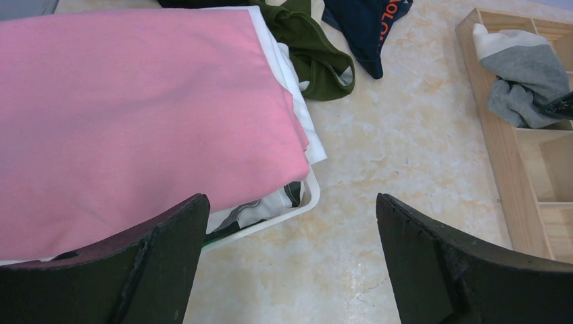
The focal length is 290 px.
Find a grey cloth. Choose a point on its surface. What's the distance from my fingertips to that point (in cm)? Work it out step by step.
Where the fingertips would meet: at (291, 200), depth ~ 14.9 cm
Grey cloth: at (532, 82), depth ~ 39.9 cm
Forward = object depth - fingertip depth = 39.9 - 14.9 = 25.0 cm
Right of the fingertips ~ 33.3 cm
Down from the fingertips ~ -12.9 cm
Total distance = sqrt(forward**2 + right**2 + down**2) = sqrt(25.0**2 + 33.3**2 + (-12.9)**2) = 43.6 cm
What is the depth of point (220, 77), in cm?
24.6
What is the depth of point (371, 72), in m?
0.44
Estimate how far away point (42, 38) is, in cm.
23.4
